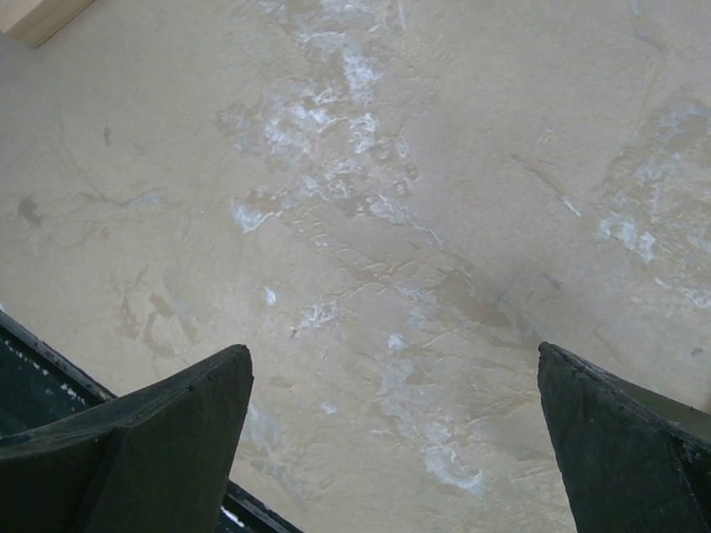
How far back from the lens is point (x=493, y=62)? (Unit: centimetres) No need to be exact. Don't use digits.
Twenty-four centimetres
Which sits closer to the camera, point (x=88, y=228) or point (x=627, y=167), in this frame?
Point (x=627, y=167)
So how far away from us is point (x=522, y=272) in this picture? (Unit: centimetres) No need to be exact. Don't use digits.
Twenty-three centimetres
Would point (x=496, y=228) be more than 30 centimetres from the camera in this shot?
No
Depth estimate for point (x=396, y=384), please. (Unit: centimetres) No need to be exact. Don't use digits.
Twenty-six centimetres
